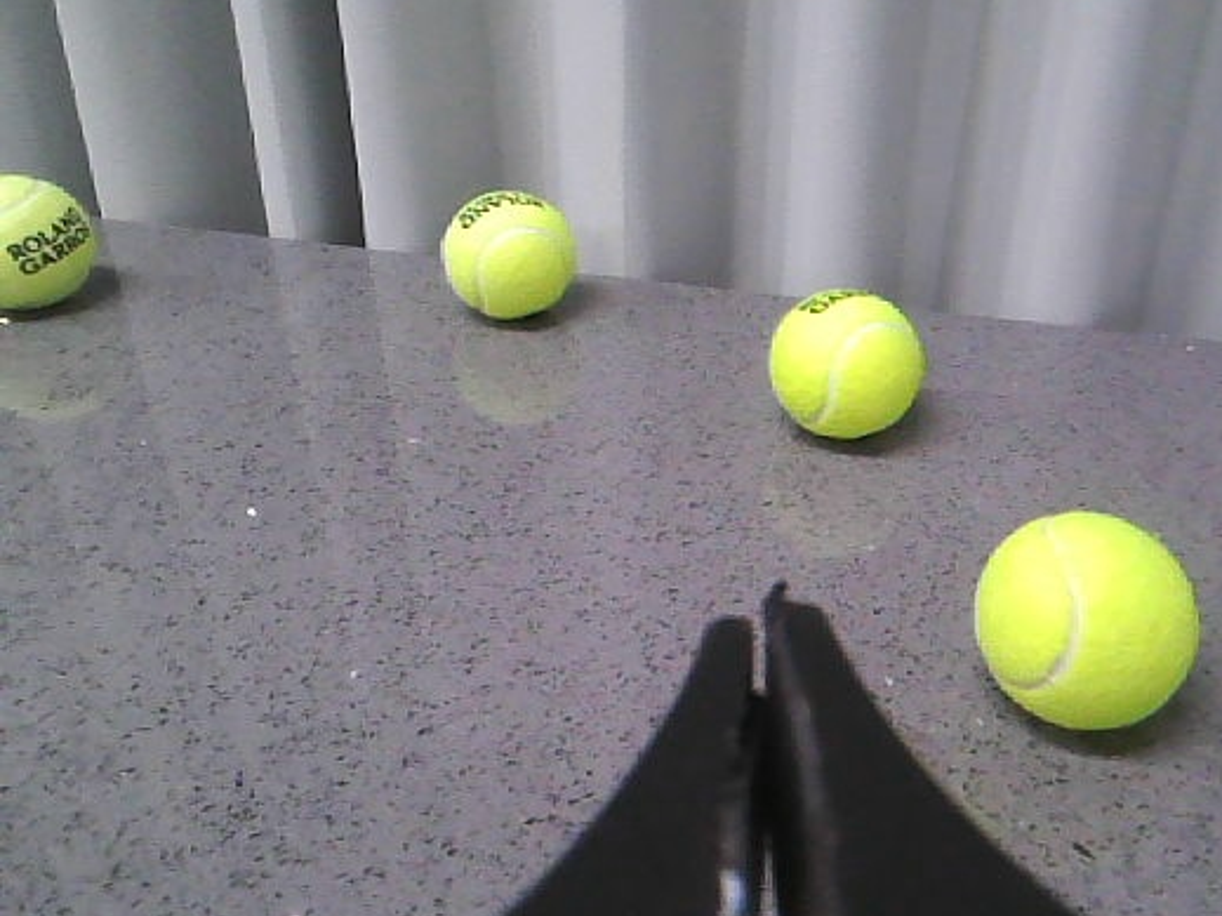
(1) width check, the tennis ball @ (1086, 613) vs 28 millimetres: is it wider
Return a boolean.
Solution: true
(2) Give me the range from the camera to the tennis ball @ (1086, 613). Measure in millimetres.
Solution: roughly 343 millimetres
